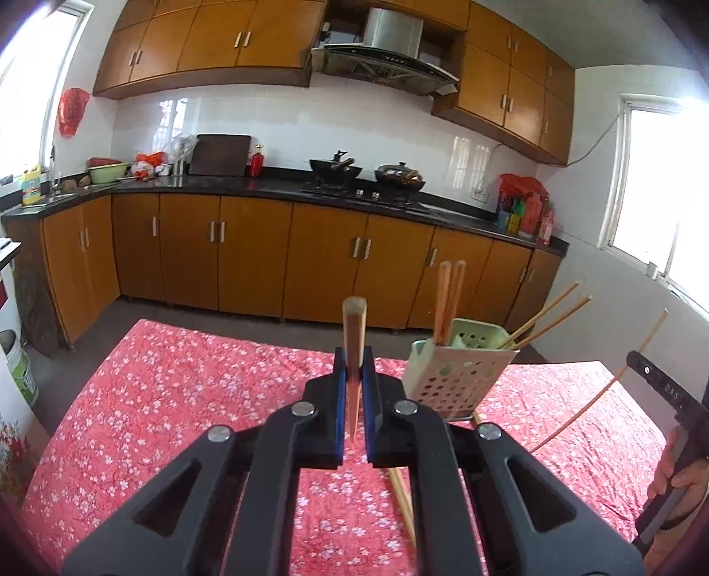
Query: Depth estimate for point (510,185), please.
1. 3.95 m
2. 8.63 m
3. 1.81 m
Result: 3. 1.81 m
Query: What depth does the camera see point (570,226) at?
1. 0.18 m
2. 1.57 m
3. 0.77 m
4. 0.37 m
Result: 2. 1.57 m
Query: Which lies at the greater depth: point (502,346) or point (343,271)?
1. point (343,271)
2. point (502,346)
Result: 1. point (343,271)
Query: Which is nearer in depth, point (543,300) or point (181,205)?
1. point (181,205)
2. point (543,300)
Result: 1. point (181,205)
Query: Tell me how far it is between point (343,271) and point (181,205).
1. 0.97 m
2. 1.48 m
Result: 1. 0.97 m
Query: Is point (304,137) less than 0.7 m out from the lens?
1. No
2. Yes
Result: 1. No
